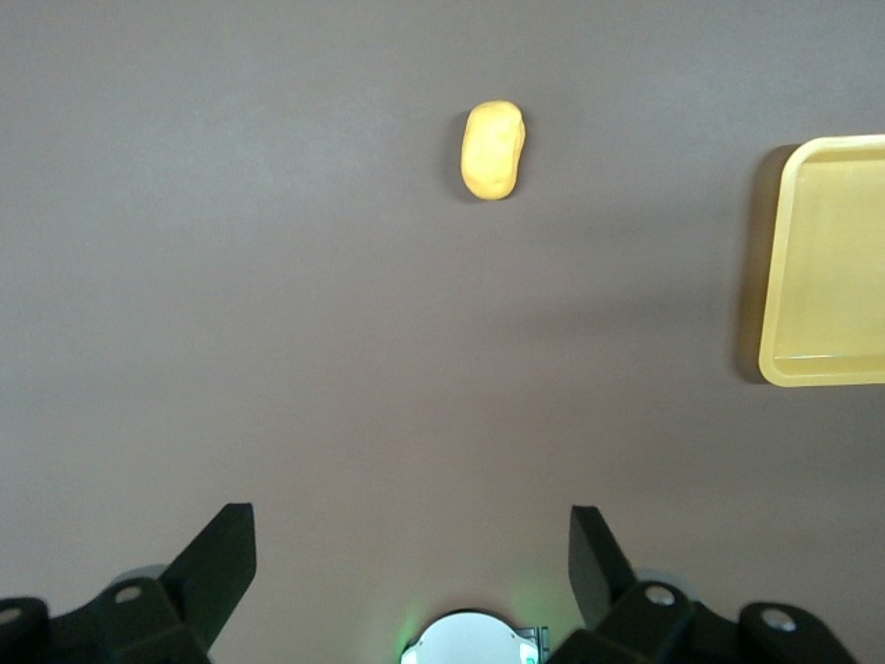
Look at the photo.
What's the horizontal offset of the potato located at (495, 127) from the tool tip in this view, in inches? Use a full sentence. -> With respect to the gripper tips, the lateral displacement of the potato located at (495, 127) is 2.2 in to the right.
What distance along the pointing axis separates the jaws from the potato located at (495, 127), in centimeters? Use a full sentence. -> The remaining forward travel before the fingers are even with the potato located at (495, 127) is 36.0 cm.
